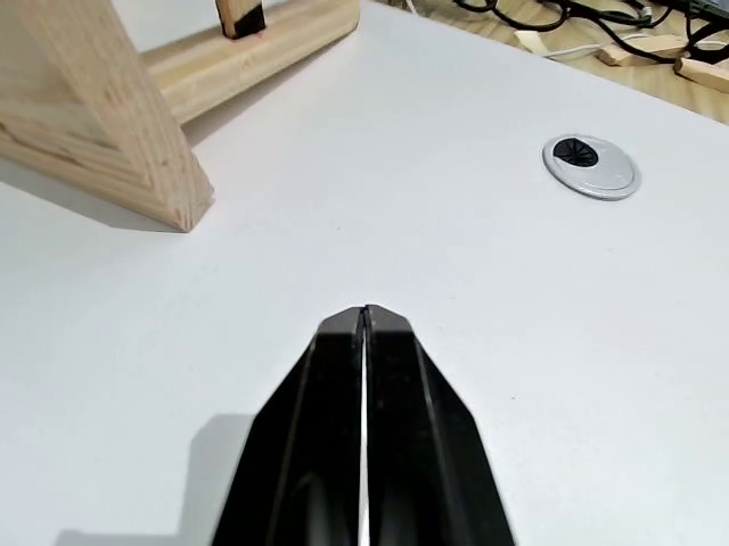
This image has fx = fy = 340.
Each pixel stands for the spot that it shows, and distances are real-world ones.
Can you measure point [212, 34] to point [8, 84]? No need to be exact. 0.10 m
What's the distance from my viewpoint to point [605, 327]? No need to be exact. 0.16 m
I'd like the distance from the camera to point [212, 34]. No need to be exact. 0.18 m
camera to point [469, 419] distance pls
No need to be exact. 0.06 m
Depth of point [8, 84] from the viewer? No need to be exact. 0.11 m
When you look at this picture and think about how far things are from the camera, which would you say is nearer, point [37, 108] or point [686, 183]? point [37, 108]
